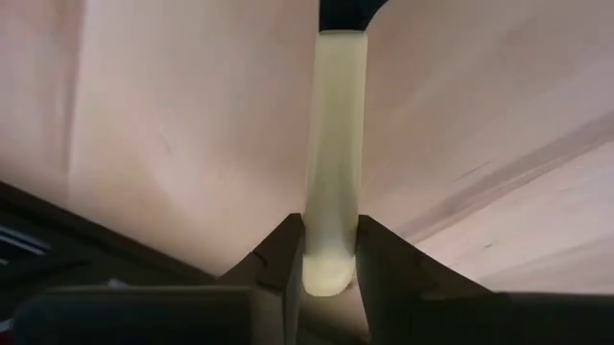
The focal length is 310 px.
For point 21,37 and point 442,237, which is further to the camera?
point 442,237

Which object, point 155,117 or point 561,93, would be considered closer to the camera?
point 561,93

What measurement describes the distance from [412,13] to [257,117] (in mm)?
54

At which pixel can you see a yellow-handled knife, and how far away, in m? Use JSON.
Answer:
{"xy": [336, 125], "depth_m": 0.082}

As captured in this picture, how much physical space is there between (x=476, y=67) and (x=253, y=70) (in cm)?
6.1

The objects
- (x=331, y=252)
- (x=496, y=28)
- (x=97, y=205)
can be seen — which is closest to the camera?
(x=496, y=28)

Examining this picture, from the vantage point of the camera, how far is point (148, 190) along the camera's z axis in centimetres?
14.2

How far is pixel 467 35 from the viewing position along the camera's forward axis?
0.08 m

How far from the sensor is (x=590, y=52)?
74 millimetres

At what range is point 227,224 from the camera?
151mm

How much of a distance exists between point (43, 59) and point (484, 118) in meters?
0.14

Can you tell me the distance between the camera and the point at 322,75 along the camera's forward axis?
79 millimetres

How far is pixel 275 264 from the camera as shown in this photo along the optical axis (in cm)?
6.8

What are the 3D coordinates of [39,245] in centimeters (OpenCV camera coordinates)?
(-13.8, 3.7, 16.1)

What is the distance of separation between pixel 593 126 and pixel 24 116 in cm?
19.5

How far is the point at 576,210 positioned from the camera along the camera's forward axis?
0.355ft

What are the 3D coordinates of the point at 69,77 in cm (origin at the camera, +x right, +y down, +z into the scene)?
(-8.0, -3.3, 10.5)

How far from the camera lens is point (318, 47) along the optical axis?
0.259 feet
